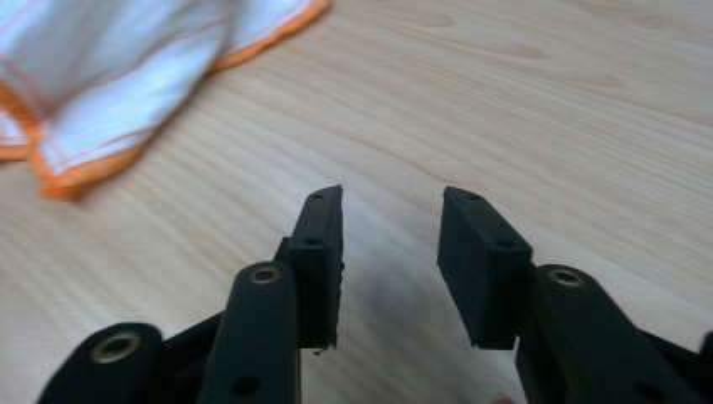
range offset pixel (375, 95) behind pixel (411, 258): 4.1 centimetres
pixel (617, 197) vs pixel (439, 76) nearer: pixel (617, 197)
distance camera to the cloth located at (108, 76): 15.3 centimetres
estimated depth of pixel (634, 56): 18.0 centimetres
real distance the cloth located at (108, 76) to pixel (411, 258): 14.6 centimetres
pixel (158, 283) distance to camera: 12.1 centimetres
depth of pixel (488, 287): 7.3 centimetres
